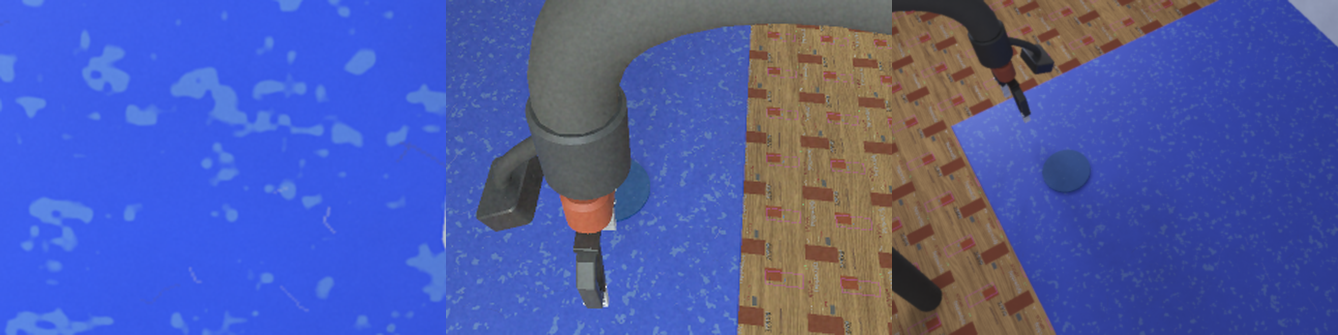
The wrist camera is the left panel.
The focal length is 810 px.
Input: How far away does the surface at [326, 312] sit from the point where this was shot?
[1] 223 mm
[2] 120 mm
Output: [1] 223 mm
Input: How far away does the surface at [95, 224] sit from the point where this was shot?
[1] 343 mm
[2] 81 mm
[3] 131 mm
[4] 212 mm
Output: [4] 212 mm
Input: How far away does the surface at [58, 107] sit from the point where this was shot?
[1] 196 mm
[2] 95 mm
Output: [1] 196 mm
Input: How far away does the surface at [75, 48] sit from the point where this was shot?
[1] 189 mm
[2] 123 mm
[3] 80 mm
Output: [1] 189 mm
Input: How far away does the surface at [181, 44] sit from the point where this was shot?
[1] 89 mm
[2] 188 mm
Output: [2] 188 mm
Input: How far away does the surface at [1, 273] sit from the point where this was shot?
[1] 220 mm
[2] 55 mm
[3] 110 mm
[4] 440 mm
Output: [1] 220 mm
